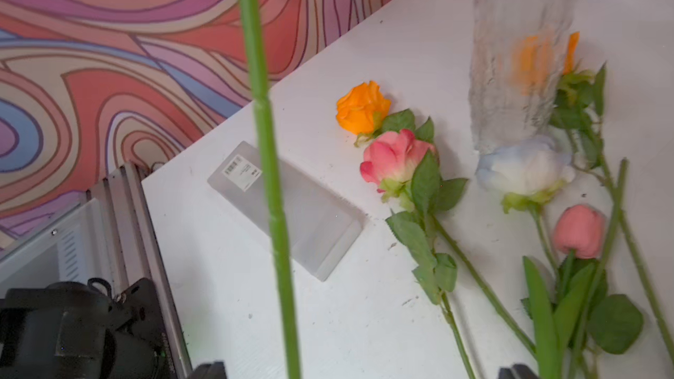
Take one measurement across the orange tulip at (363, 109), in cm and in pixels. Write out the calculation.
Real span ≈ 6.0 cm
Opposite edges: (343, 127), (381, 95)
Span in the image = sqrt((381 - 343)^2 + (127 - 95)^2) = 50 px
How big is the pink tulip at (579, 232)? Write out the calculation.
Real span ≈ 3.9 cm
Opposite edges: (573, 249), (590, 207)
Span in the image = sqrt((590 - 573)^2 + (249 - 207)^2) = 45 px
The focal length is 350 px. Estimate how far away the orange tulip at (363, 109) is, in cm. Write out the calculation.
Distance from the camera = focal length * real span / span in the image = 350 * 6.0 / 50 = 42.0 cm
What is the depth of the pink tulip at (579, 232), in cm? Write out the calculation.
Distance from the camera = focal length * real span / span in the image = 350 * 3.9 / 45 = 30.3 cm
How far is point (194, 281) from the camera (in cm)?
42.1
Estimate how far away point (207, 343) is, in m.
0.38
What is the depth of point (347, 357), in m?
0.34
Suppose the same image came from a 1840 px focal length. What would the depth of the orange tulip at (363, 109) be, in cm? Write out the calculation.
Distance from the camera = focal length * real span / span in the image = 1840 * 6.0 / 50 = 220.8 cm
